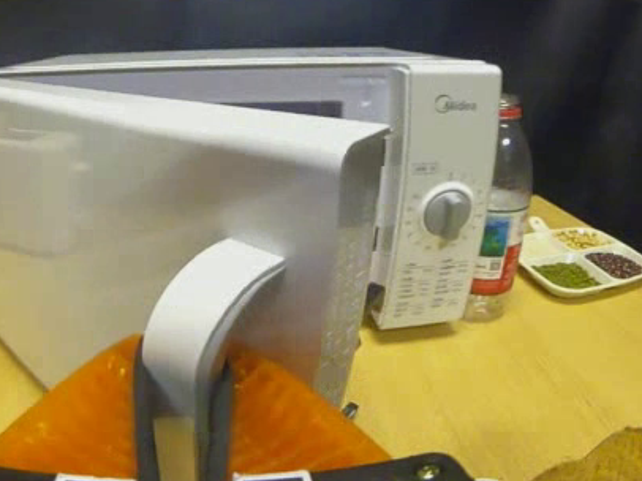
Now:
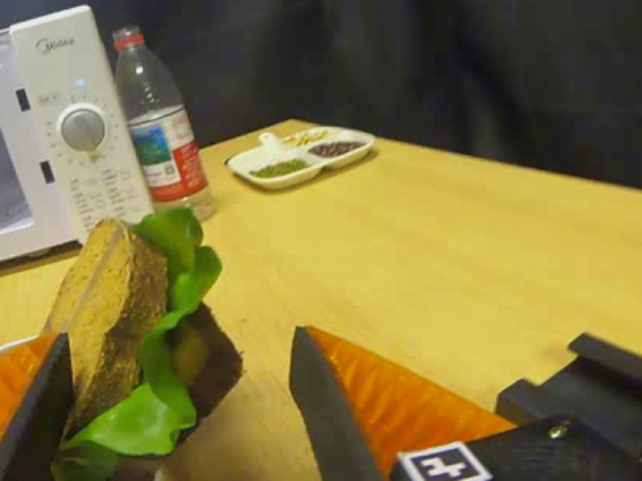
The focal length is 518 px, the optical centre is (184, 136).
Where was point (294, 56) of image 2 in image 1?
[565, 128]
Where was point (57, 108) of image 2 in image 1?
[431, 182]
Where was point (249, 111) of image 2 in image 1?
hidden
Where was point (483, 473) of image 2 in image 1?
on the gripper
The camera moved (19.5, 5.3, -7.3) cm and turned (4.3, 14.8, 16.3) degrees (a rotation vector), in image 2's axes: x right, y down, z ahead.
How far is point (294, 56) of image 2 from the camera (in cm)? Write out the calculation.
Same point in image 1: (565, 128)
Lens distortion: too large to triangulate
Estimated depth ≈ 83.0 cm
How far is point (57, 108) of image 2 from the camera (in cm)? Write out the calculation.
Same point in image 1: (431, 182)
Lens distortion: too large to triangulate
Estimated depth ≈ 43.5 cm
